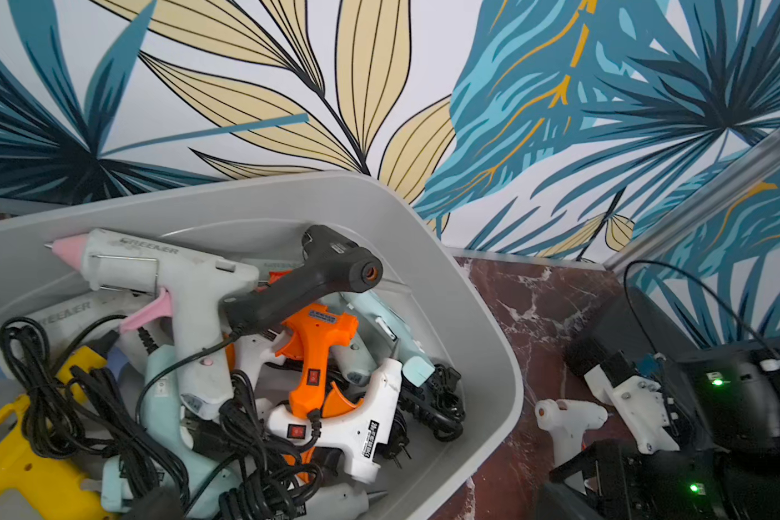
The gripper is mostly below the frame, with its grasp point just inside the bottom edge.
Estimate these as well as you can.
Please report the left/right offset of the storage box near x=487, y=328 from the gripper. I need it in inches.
6 in right
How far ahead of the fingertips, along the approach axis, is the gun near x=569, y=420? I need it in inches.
10 in
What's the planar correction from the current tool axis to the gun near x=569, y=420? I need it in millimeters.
244 mm right, 230 mm down
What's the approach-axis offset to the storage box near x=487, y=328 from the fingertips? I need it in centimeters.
29 cm
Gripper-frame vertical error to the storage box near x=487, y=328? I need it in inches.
5 in down
